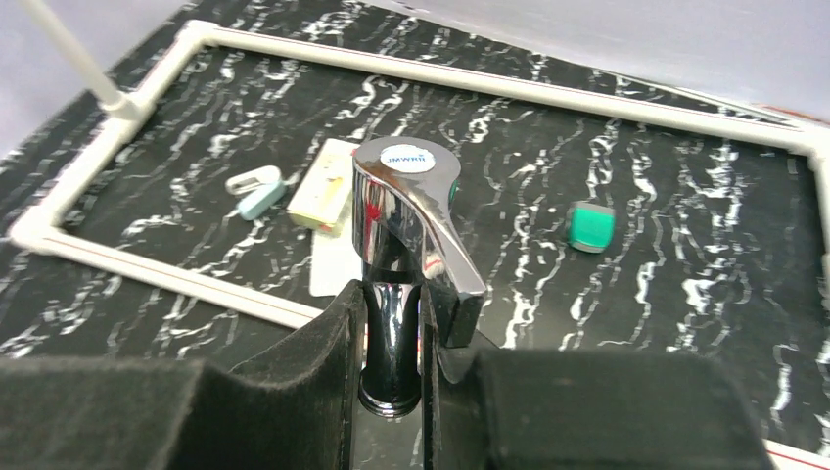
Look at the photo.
(1) If the picture stays fixed, which way must the frame move to put the small green block at (593, 225) in the centre, left or right?
Solution: Right.
(2) With pixel x growing to the right, is the x of the small green block at (593, 225) minus the x of the chrome lever faucet at (401, 216) negative or positive?
Solution: Positive.
(3) If the rule is 'grab the chrome lever faucet at (401, 216) unless it is farther from the camera than the small green block at (593, 225)', should the chrome lever faucet at (401, 216) be grabbed?
Solution: Yes.
(4) A helper must lay a rope straight from the camera to one object. Which requires the longest rope, the small green block at (593, 225) or the chrome lever faucet at (401, 216)?
Solution: The small green block.
